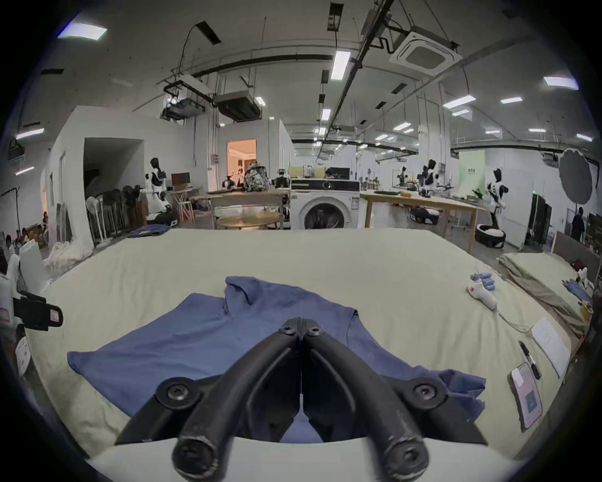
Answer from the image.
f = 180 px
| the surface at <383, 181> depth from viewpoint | 6.896 metres |
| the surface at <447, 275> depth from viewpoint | 0.490 metres |
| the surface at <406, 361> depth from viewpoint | 0.237 metres |
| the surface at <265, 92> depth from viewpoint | 6.035 metres |
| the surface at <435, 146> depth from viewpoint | 4.591 metres |
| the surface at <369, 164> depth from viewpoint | 7.131 metres |
